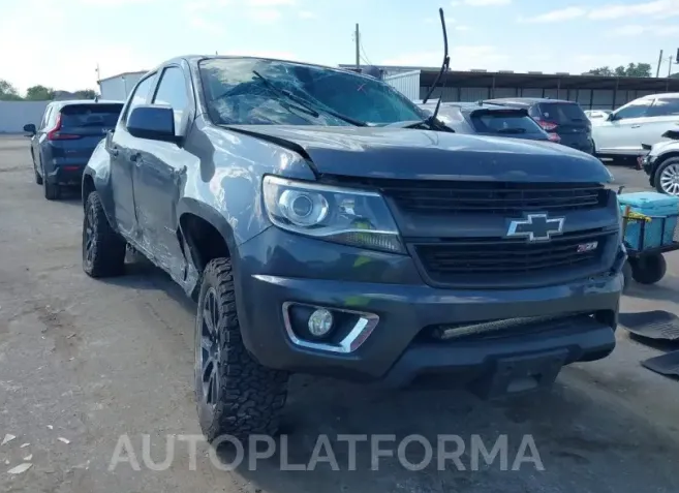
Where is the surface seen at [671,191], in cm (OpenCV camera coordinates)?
(558, -92, 1138)

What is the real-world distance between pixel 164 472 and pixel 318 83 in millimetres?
2371

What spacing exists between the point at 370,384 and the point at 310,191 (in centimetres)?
77

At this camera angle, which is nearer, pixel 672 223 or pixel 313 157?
pixel 313 157

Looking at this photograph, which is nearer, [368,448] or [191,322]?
[368,448]

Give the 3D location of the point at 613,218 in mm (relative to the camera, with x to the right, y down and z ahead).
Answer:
(1235, -126, 3051)

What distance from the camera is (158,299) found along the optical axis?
5.32 meters

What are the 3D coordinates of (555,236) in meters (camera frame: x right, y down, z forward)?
(0.88, -0.04, 2.76)

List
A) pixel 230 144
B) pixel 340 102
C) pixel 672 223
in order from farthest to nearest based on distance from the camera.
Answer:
1. pixel 672 223
2. pixel 340 102
3. pixel 230 144

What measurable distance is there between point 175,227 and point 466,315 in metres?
1.70

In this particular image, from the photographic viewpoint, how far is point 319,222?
248 cm

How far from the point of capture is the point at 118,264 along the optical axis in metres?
5.85

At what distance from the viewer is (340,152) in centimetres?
253

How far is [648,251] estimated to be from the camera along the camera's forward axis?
5.68m

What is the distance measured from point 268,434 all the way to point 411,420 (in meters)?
0.80

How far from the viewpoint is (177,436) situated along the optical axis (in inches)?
124

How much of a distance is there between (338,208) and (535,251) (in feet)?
2.78

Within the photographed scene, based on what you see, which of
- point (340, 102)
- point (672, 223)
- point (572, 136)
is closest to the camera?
point (340, 102)

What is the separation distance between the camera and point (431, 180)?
2.53 metres

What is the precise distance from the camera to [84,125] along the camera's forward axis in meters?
11.0

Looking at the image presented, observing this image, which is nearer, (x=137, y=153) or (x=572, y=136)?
(x=137, y=153)

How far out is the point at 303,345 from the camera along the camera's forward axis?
2.49 m

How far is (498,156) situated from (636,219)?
11.2ft
